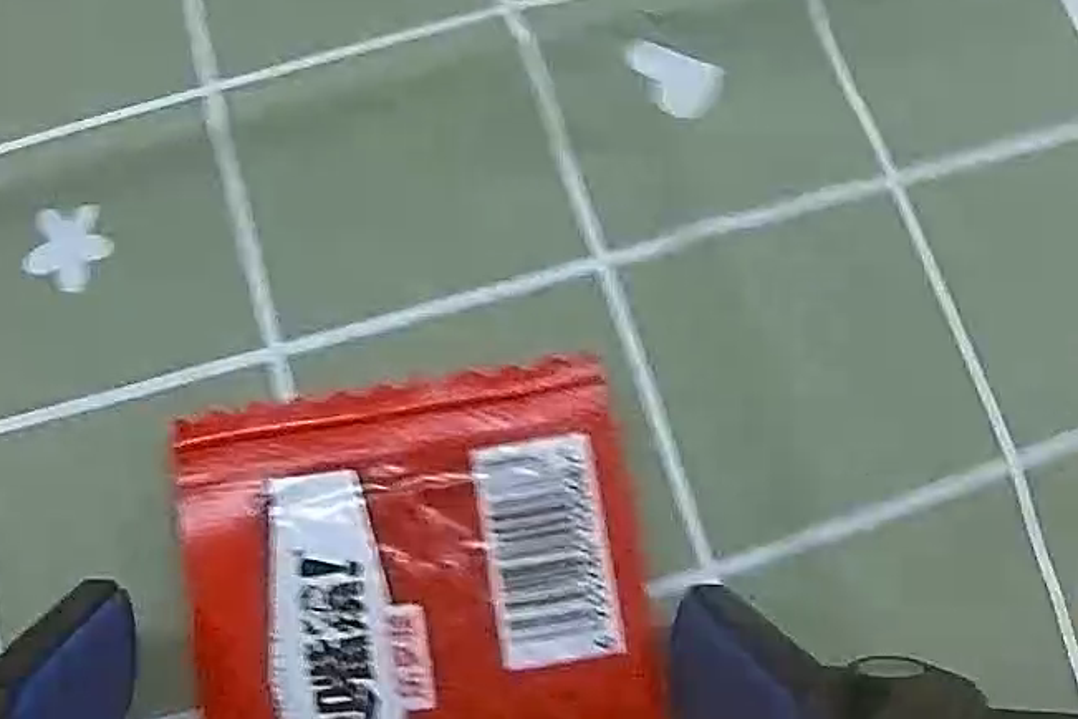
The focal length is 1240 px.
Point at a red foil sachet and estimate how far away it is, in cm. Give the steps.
Pixel: (429, 671)
Edges: (199, 689), (648, 616)
Size in pixels = √((648 − 199)² + (689 − 616)²) = 455 px
Physical size ≈ 6.0 cm
Distance from the camera = focal length × physical size / size in pixels = 1240 × 6.0 / 455 = 16.4 cm
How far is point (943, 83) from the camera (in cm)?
19.2
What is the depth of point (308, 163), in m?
0.193
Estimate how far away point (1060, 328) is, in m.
0.175
